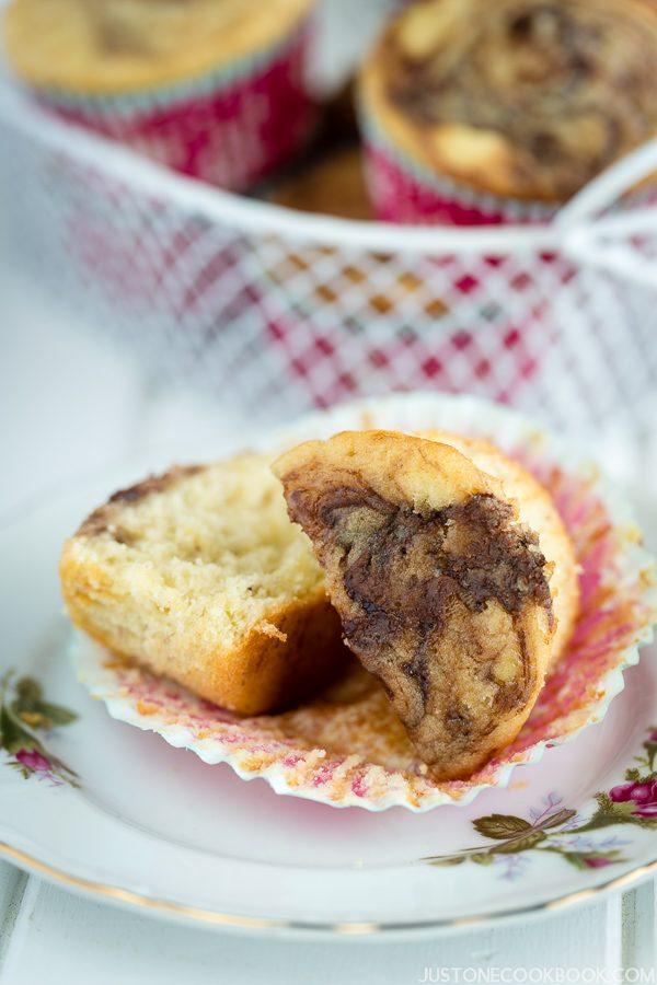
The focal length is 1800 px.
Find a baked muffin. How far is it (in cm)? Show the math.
Position in the image: (438, 579)
Endpoints: (362, 431), (517, 733)
Apparent size = √((517 − 362)² + (733 − 431)²) = 339 px
Actual size ≈ 5.7 cm
Distance = focal length × actual size ÷ apparent size = 1800 × 5.7 ÷ 339 = 30.3 cm
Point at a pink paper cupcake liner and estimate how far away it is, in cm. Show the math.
Position in the image: (210, 116)
Endpoints: (44, 105), (313, 107)
Apparent size = √((313 − 44)² + (107 − 105)²) = 269 px
Actual size ≈ 7.3 cm
Distance = focal length × actual size ÷ apparent size = 1800 × 7.3 ÷ 269 = 48.8 cm
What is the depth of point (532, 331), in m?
0.444
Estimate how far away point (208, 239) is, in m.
0.435
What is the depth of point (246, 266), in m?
0.438
